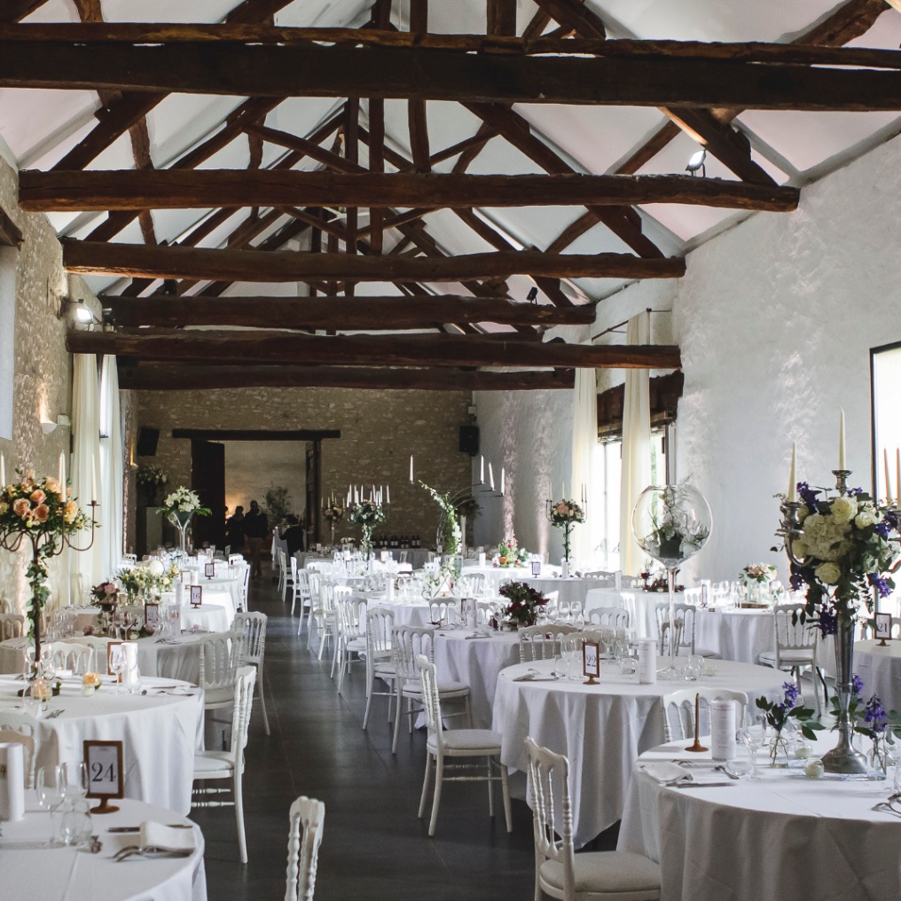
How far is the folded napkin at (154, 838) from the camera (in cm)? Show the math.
Edges: (114, 854), (195, 847)
Real span: about 20.0 cm
Span in the image = sqrt((195 - 114)^2 + (854 - 847)^2) = 81 px
Focal length: about 1150 px
Distance from the camera = focal length * real span / span in the image = 1150 * 20.0 / 81 = 284.0 cm
